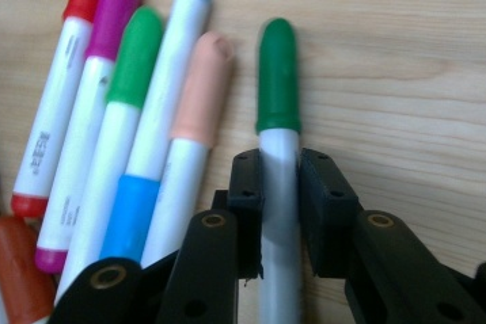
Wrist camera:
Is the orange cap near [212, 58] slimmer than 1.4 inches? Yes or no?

yes

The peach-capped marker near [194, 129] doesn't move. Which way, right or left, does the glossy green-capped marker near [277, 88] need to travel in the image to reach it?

left

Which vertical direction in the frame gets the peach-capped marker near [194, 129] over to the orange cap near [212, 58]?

up

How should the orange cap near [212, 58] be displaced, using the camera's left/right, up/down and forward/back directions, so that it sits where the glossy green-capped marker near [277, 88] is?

right by 0.9 inches, down by 0.7 inches and back by 0.8 inches

